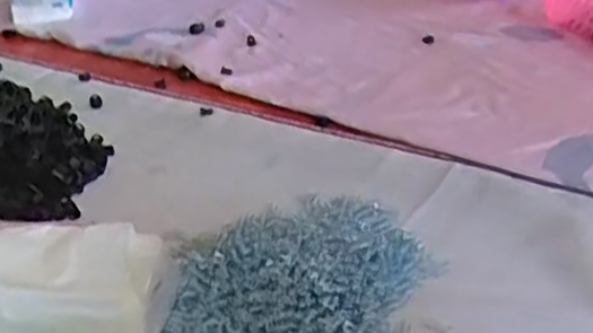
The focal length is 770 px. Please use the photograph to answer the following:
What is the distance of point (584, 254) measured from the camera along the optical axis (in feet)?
1.994

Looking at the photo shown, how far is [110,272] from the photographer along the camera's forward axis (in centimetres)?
47.2

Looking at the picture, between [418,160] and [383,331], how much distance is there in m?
0.239

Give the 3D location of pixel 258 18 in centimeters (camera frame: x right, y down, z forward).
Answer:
(-5.0, -19.0, 98.7)

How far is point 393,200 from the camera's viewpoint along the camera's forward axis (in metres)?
0.660

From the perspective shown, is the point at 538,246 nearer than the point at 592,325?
No

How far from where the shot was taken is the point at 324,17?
976 mm

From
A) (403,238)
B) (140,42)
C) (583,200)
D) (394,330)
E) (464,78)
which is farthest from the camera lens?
(140,42)

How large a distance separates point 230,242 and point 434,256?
0.156 meters

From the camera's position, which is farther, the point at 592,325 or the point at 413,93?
the point at 413,93

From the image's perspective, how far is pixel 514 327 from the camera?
1.743 feet

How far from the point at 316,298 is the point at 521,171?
10.98 inches

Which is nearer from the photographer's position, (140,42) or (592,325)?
(592,325)

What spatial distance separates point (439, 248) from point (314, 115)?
0.785 ft

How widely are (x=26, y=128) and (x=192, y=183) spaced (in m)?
0.162

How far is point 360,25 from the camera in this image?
3.183 ft

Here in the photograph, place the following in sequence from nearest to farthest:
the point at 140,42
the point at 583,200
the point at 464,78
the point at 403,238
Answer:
the point at 403,238 → the point at 583,200 → the point at 464,78 → the point at 140,42

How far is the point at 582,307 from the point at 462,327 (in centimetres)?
8.9

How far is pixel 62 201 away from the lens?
25.80 inches

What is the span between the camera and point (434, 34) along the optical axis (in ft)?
3.074

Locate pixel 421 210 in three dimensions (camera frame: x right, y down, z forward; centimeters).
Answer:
(10.3, 3.6, 64.7)

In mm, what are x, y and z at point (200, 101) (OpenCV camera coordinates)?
(-102, -70, 811)

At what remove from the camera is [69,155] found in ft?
2.250
